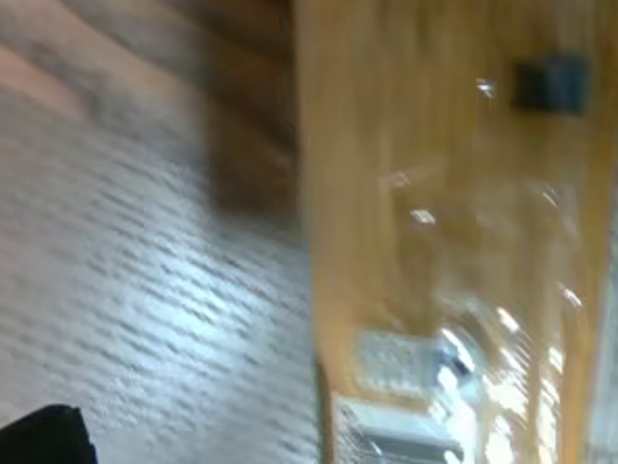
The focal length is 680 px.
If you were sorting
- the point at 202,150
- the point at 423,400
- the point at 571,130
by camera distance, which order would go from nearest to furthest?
the point at 571,130
the point at 423,400
the point at 202,150

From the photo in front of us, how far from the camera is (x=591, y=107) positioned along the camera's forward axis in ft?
0.304

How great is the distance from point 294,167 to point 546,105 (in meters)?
0.055

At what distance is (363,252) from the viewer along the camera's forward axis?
0.110m

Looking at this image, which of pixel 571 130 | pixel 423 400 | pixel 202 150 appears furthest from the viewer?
pixel 202 150

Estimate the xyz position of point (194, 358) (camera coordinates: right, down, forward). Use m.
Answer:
(-0.024, 0.027, 0.151)

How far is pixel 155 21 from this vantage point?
128mm

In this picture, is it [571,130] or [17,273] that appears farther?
[17,273]

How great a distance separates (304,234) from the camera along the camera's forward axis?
0.139m

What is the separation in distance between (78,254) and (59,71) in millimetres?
37

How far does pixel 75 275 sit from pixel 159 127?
0.037 meters

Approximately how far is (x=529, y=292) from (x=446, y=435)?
0.100 ft

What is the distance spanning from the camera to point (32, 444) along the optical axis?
3.57 inches

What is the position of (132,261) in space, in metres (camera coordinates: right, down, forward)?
(-0.035, 0.006, 0.145)

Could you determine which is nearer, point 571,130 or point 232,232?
point 571,130

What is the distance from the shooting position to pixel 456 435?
0.116 meters

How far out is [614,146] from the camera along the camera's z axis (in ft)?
0.310

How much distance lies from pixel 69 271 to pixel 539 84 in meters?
0.102

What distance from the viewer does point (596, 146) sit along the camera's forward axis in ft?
0.310

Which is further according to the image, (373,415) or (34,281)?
(34,281)

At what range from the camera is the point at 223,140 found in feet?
0.441

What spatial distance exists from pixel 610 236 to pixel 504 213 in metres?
0.017

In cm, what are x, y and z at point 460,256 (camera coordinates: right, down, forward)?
(2.4, 0.4, 10.5)
